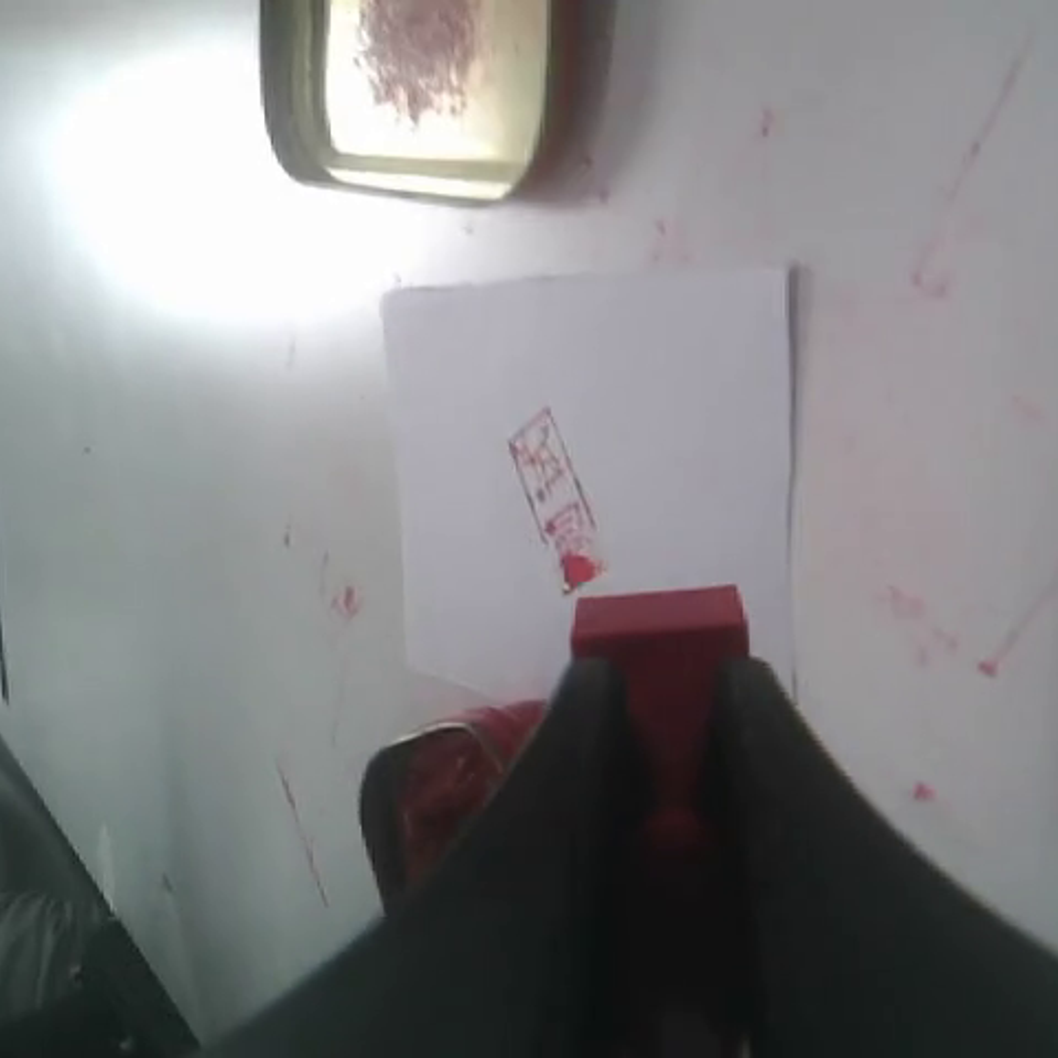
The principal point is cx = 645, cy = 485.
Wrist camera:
### Relative to the camera, what is the 3D location of the red stamp? Give three values in centimeters along the axes x right, y down, z forward.
(-2.0, 0.2, 23.7)

